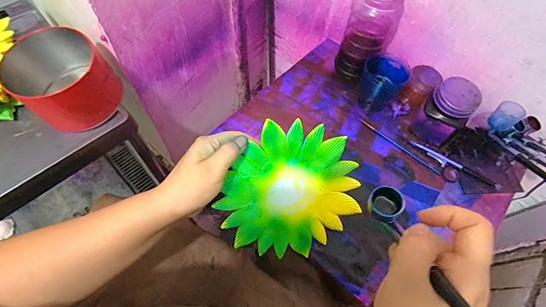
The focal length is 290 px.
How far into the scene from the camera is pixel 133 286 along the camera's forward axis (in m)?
0.41

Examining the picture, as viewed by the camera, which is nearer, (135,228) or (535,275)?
(135,228)

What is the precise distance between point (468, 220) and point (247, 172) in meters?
0.21

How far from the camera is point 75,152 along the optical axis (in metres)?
0.44

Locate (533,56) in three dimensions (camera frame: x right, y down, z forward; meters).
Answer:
(0.366, -0.136, 0.404)

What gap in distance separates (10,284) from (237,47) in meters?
0.52

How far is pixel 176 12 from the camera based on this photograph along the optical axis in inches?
19.32

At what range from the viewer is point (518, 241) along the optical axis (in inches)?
20.52

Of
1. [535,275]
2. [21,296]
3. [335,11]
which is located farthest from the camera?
[335,11]

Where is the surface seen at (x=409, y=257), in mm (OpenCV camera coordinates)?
(86, 65, 179)

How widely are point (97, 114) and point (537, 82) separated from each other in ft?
2.21

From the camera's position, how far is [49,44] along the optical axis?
483 millimetres

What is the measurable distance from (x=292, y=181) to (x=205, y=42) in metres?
0.40

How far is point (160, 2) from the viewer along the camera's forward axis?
458mm

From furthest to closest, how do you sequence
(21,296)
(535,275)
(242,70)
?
(242,70)
(535,275)
(21,296)

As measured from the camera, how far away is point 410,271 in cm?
17.7

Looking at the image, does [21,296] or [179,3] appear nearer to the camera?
[21,296]

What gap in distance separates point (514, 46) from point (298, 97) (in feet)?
1.07

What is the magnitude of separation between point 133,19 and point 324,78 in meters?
0.34

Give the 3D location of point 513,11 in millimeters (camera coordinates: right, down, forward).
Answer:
(322, -190, 385)

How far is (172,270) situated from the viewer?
0.45 metres

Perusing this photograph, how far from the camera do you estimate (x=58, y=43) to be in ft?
1.59

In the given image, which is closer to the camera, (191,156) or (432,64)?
(191,156)
